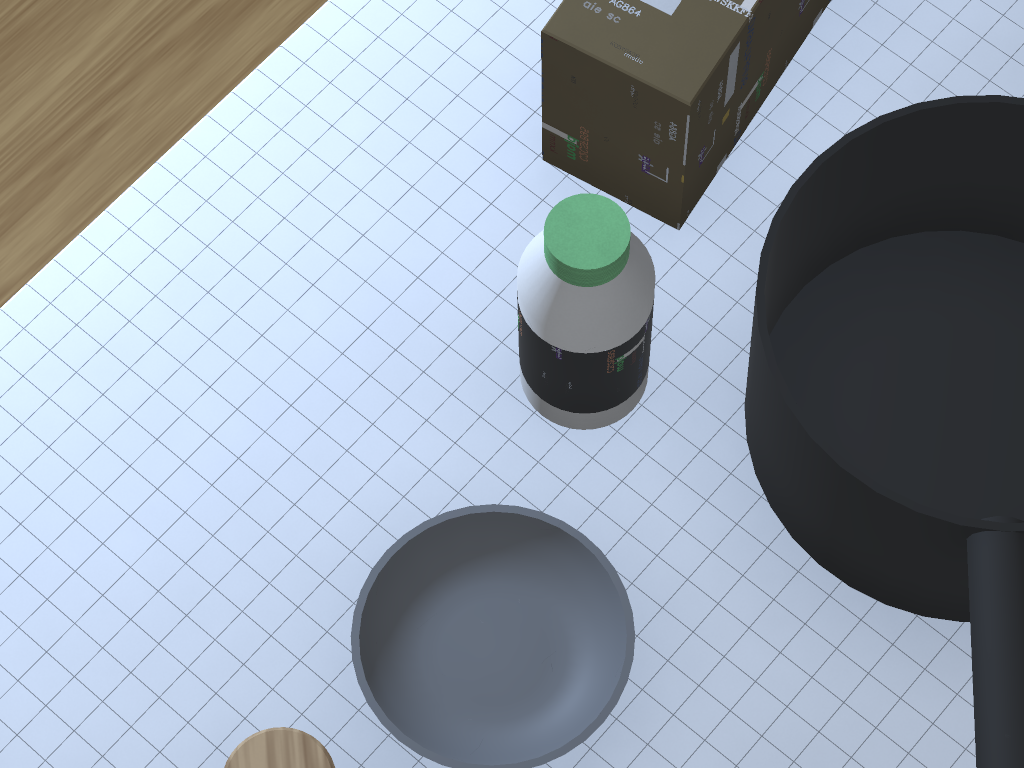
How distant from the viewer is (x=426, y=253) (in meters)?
0.976

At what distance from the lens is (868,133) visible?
2.915 ft

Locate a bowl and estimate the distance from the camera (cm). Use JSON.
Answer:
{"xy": [492, 638], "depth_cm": 90.3}

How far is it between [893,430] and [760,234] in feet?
0.324

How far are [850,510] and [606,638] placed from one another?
4.08 inches

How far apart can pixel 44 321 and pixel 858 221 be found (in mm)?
318

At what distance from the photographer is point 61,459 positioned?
3.086 feet

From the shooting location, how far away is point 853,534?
2.855 feet

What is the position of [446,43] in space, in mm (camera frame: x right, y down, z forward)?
(-27, -140, 1018)

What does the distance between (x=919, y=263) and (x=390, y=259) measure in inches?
8.17

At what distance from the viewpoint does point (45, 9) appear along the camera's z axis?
200.1 centimetres

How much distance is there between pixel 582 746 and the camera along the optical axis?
2.915ft

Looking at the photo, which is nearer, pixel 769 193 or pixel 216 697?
pixel 216 697

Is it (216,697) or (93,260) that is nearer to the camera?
(216,697)

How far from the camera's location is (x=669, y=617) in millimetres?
909

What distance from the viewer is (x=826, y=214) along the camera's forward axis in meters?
0.922

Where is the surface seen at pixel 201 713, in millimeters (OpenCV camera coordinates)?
(-113, 119, 896)

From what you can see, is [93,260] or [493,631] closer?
[493,631]
